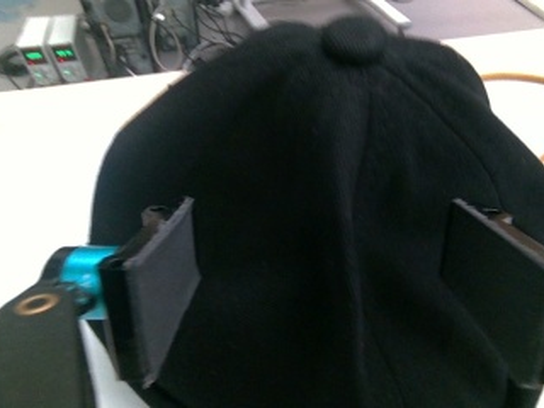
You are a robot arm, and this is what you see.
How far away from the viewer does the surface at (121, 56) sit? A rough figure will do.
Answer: 126 cm or so.
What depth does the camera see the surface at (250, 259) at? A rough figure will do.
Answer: Approximately 11 cm.
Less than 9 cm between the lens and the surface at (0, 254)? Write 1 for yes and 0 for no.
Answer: 0
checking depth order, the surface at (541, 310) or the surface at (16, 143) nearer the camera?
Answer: The nearer one is the surface at (541, 310).
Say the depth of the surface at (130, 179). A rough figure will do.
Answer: The camera is 11 cm from the surface at (130, 179).
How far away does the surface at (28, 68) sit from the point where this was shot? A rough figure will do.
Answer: It's roughly 126 cm from the lens.
